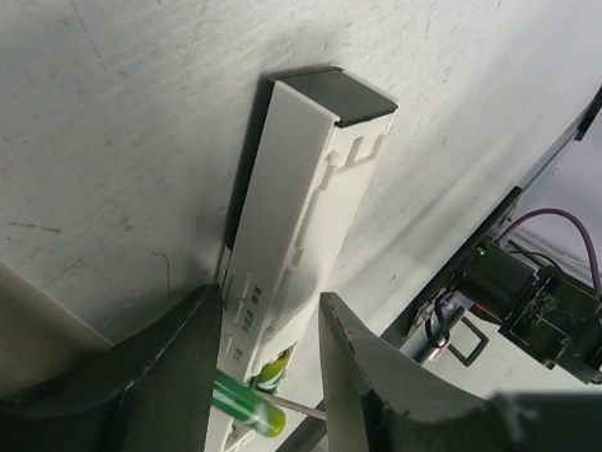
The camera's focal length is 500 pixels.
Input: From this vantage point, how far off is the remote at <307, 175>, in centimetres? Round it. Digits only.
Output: 12
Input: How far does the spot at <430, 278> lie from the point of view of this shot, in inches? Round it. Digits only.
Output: 18
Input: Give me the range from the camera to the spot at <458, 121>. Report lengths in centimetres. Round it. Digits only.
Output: 25
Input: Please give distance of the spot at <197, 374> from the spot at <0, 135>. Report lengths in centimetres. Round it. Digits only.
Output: 7
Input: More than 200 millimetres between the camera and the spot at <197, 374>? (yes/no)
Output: No
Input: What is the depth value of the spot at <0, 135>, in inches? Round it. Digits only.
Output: 3
